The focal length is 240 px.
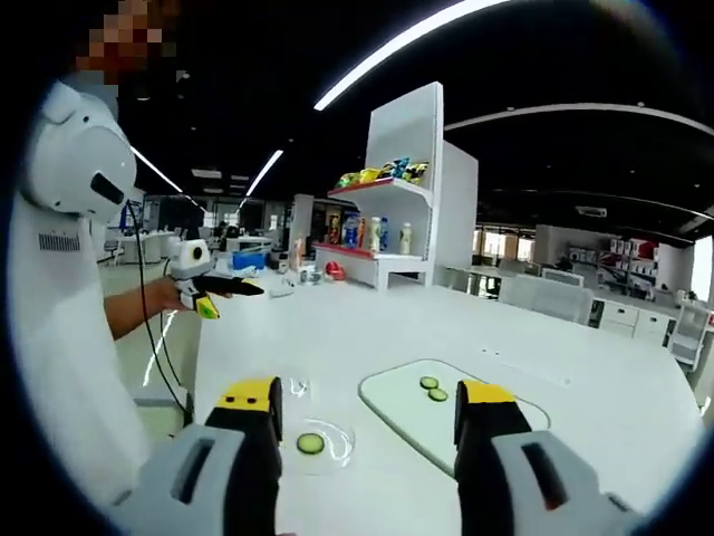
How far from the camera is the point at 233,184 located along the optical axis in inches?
219.40

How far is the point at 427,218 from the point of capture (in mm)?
1255

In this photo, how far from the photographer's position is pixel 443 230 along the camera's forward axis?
299.2 cm

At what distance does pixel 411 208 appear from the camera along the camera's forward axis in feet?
4.350

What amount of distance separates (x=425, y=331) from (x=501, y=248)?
5.749m

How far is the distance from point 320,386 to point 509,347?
0.479 metres

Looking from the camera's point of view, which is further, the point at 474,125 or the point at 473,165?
the point at 473,165

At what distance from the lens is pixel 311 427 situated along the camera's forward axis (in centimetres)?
24.5

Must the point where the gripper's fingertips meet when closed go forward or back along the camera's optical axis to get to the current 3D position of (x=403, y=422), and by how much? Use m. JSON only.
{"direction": "forward", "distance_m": 0.138}

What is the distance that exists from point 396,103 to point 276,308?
1645 mm

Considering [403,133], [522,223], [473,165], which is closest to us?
[403,133]

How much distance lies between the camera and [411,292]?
1.120 m

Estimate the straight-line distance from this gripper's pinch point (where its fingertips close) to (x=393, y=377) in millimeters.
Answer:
288

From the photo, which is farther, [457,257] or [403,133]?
[457,257]

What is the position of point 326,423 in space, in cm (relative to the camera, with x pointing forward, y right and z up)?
(25.6, -5.9, -20.3)

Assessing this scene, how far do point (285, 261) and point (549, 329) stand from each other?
132.1 centimetres

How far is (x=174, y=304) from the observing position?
0.320 meters

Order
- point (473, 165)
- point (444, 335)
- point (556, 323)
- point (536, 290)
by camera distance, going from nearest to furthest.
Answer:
point (444, 335) → point (556, 323) → point (536, 290) → point (473, 165)

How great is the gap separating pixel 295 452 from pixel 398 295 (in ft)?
2.852

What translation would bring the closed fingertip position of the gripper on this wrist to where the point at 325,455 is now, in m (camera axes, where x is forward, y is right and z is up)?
(0.074, -0.064, -0.155)

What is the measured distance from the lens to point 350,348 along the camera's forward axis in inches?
19.21

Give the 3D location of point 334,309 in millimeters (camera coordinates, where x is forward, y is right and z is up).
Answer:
(745, -121, -132)

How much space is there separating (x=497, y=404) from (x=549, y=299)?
1.126 meters

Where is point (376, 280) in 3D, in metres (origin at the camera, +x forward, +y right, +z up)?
(1.093, 0.023, -0.055)

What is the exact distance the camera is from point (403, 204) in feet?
4.470

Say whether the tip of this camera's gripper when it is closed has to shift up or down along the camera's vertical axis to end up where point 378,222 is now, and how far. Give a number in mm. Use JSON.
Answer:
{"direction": "up", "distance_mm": 286}
